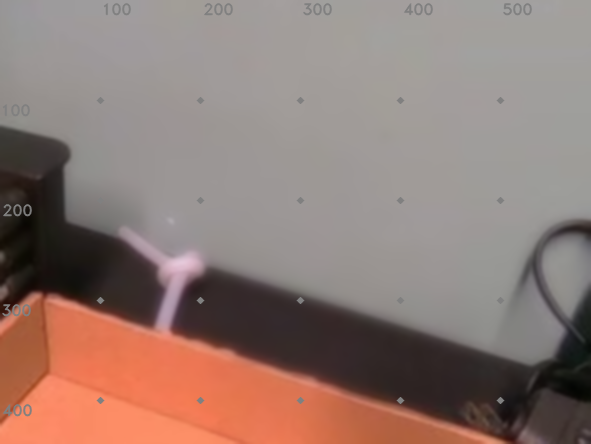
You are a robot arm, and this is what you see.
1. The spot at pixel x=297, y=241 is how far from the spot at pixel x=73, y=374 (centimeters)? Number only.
12.7
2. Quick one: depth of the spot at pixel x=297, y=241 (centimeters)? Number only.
38.8
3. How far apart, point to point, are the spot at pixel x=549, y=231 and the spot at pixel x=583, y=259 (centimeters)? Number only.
1.9
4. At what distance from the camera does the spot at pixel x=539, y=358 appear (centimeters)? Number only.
36.8
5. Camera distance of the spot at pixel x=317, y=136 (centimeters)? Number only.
35.8
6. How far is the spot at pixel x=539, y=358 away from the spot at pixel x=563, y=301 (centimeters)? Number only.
3.2
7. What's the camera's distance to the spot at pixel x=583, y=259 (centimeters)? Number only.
33.9
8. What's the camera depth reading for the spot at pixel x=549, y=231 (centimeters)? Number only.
33.8
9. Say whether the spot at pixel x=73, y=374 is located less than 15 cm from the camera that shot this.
No
